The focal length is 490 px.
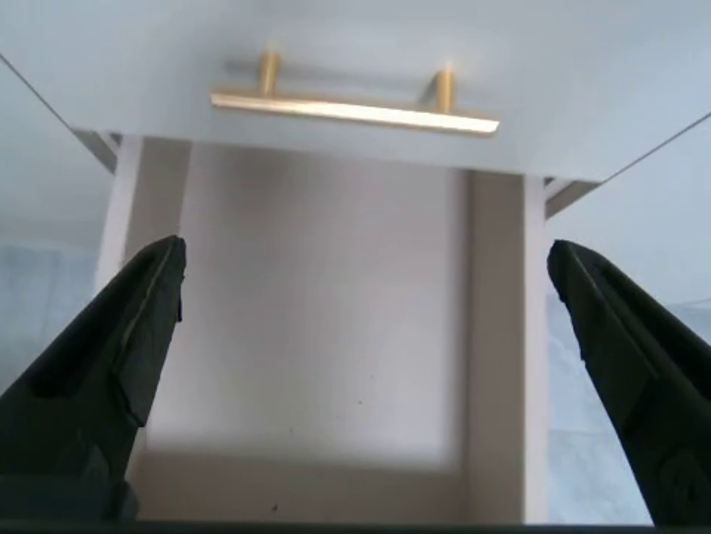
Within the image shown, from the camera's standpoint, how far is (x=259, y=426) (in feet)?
1.64

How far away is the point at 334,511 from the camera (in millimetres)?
491

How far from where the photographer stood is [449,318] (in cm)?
52.3

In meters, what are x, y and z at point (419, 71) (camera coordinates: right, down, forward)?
(0.035, -0.108, 0.268)

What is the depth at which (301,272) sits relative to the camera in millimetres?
523

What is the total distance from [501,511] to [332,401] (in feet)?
0.62

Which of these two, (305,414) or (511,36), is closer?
(511,36)

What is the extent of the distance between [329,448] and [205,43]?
0.40 metres

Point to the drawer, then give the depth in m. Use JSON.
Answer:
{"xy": [322, 297], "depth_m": 0.526}

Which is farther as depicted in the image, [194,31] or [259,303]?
[259,303]

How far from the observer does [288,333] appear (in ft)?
1.71

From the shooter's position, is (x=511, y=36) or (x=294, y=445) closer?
(x=511, y=36)

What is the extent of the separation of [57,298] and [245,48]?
0.77 m

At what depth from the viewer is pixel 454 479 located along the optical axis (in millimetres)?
498

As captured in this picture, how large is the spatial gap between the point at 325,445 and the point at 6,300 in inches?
27.04

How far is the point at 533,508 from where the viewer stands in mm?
396

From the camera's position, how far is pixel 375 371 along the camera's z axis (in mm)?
519

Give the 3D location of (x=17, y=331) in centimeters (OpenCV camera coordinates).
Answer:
(-59.9, 11.4, 81.6)
